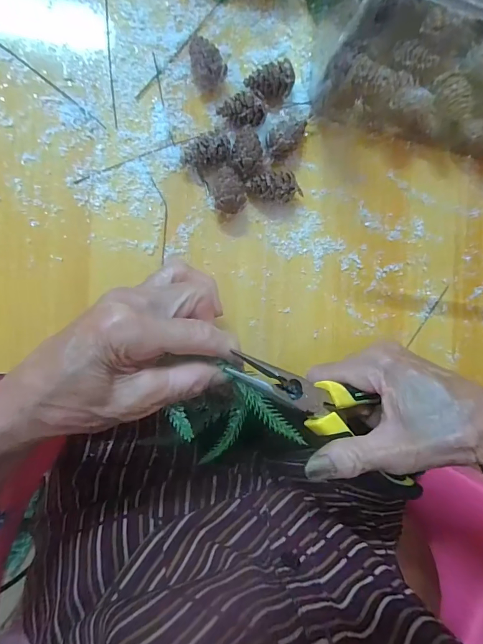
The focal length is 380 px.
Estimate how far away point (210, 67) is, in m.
0.261
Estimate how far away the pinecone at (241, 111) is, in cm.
27.3
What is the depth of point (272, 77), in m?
0.271
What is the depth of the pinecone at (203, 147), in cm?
27.0
